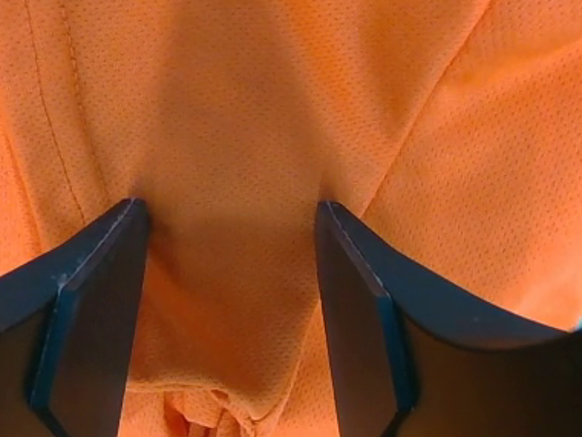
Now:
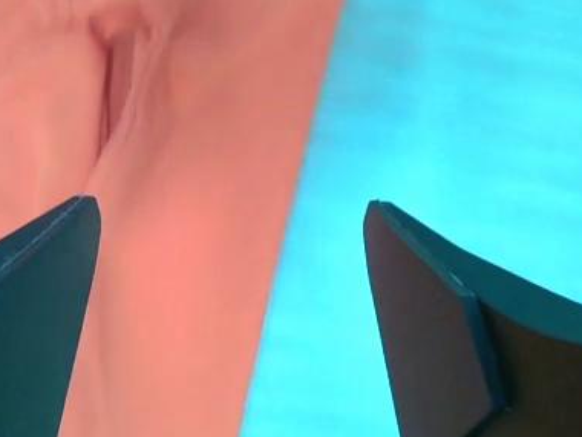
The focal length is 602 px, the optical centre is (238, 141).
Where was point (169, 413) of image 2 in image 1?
out of view
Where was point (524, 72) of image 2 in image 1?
out of view
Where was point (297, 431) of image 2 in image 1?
out of view
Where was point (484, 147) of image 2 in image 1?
out of view
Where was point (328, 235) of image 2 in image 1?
out of view
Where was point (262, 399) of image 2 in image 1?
out of view
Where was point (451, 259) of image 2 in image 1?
on the gripper
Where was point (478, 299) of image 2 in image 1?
on the gripper
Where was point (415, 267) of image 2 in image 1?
on the gripper
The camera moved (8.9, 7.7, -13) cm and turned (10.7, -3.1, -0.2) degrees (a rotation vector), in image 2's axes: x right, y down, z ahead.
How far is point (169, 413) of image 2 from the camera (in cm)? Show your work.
Match in image 1: out of view, so can't triangulate
Depth ~ 28.9 cm
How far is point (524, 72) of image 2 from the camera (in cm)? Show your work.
Match in image 1: out of view, so can't triangulate
Depth ~ 27.1 cm
